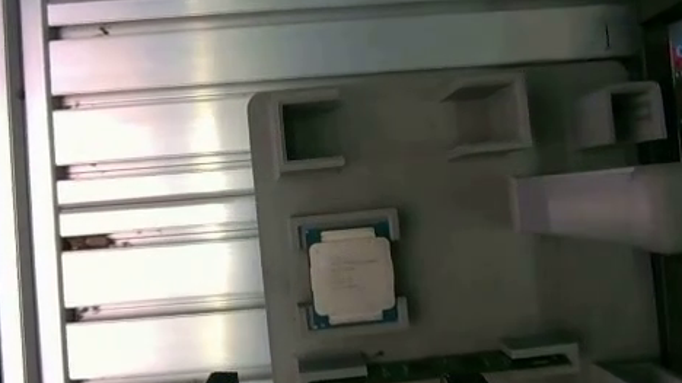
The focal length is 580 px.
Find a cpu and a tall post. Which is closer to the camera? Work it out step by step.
Cpu: at (349, 274), depth: about 30.1 cm
Tall post: at (621, 206), depth: about 20.7 cm
Comparison: 20.7 < 30.1
Answer: tall post
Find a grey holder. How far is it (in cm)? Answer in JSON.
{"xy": [453, 149], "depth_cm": 30.9}
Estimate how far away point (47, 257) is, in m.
0.318
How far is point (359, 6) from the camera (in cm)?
32.9
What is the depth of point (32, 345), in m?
0.318
